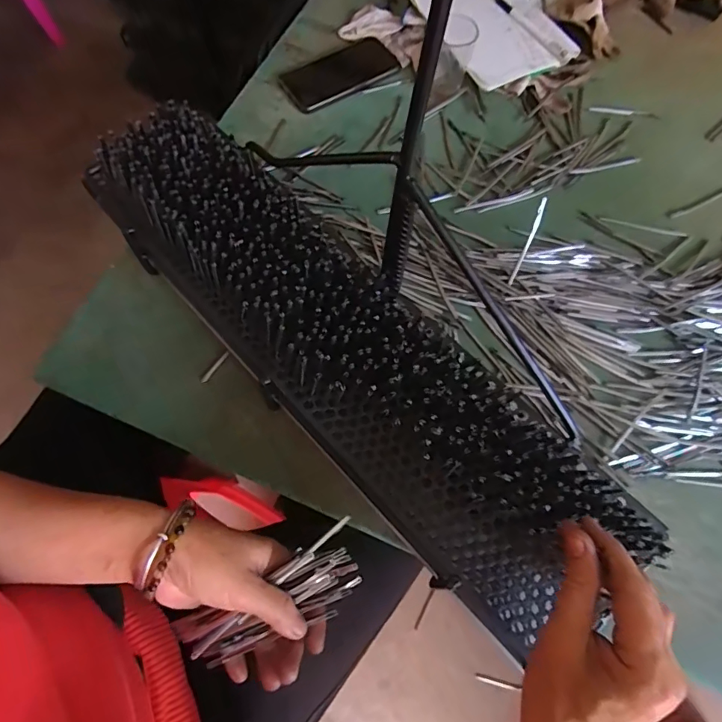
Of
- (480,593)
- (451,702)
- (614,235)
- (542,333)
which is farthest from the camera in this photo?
(451,702)

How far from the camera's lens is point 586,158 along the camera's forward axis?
0.604 m

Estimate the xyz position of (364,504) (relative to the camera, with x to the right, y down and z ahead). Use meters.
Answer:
(0.003, 0.136, 0.438)

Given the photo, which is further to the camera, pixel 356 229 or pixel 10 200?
pixel 10 200

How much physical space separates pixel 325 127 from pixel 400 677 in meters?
0.975

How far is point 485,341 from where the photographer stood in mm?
505

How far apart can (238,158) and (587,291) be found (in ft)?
1.300

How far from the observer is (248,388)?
472 millimetres

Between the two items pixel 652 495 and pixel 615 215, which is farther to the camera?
pixel 615 215

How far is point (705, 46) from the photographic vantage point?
688 mm

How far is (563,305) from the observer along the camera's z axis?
51.7cm

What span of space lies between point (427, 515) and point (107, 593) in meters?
0.248

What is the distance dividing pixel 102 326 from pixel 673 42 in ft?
2.915

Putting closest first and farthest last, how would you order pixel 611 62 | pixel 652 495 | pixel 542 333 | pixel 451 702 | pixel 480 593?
pixel 480 593, pixel 652 495, pixel 542 333, pixel 611 62, pixel 451 702

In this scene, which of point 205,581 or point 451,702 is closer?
point 205,581

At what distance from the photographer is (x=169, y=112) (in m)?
0.457

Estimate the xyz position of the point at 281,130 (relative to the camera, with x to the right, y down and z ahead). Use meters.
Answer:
(-0.106, -0.306, 0.613)

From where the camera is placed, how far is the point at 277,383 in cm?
39.0

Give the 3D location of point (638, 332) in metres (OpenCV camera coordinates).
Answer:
(0.305, -0.032, 0.511)

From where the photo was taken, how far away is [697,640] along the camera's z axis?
1.330ft

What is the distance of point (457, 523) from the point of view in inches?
13.82

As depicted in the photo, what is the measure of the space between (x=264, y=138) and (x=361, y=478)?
0.476 meters

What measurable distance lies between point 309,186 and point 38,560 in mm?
462
